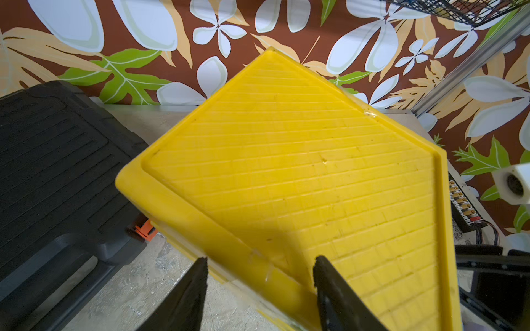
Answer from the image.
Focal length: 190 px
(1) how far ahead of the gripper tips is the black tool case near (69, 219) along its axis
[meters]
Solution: 0.094
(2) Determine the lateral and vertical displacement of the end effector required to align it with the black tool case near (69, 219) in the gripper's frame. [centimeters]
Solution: left: 21.5, down: 5.7
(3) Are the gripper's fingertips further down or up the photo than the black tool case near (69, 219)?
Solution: down
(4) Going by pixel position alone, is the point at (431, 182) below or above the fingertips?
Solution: above
